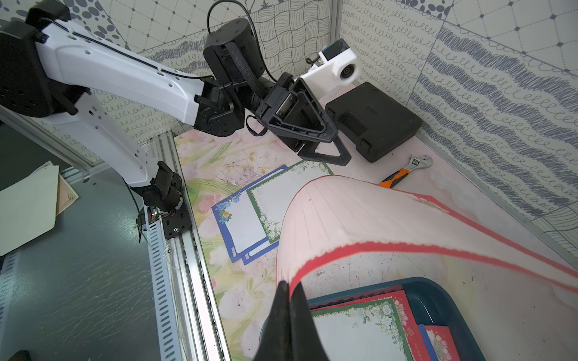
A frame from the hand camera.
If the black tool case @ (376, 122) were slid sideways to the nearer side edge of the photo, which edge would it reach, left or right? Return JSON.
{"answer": "right"}
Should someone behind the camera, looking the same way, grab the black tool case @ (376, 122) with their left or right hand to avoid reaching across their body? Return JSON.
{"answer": "right"}
